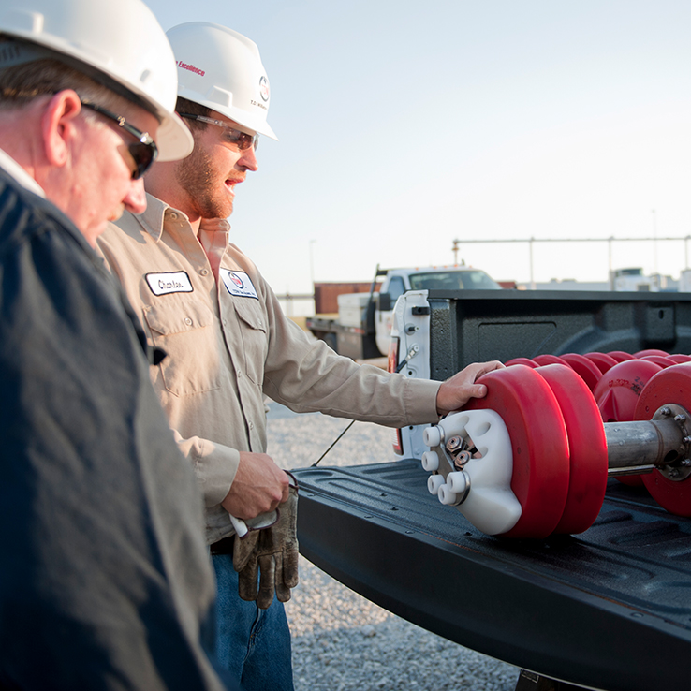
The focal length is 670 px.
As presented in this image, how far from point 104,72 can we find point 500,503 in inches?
62.8

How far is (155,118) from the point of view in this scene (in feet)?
4.08

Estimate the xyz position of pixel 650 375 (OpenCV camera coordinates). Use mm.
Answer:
(1309, 131, 2875)

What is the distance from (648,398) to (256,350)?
153cm

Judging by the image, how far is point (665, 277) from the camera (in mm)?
29016

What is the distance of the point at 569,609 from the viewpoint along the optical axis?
1733 mm

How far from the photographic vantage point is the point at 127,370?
0.82 metres

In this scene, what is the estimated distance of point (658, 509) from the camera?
8.78ft

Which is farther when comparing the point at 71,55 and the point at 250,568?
the point at 250,568

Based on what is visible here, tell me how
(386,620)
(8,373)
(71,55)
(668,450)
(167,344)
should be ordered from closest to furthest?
(8,373), (71,55), (167,344), (668,450), (386,620)

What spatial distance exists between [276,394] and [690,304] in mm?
3329

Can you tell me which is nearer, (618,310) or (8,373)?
(8,373)

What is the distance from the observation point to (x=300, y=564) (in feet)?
16.2

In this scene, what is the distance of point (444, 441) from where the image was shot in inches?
90.7

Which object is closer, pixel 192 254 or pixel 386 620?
pixel 192 254

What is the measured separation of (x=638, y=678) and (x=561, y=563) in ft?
1.66

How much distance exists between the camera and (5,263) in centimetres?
78

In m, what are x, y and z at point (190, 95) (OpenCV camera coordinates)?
(-0.56, -0.90, 2.41)

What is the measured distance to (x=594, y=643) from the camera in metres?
1.67

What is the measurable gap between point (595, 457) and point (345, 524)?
1.01 metres

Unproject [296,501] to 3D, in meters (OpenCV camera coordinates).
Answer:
(-0.16, 0.52, 2.21)

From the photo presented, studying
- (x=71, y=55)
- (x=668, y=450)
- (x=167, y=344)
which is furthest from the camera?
(x=668, y=450)

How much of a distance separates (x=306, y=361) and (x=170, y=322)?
702 millimetres
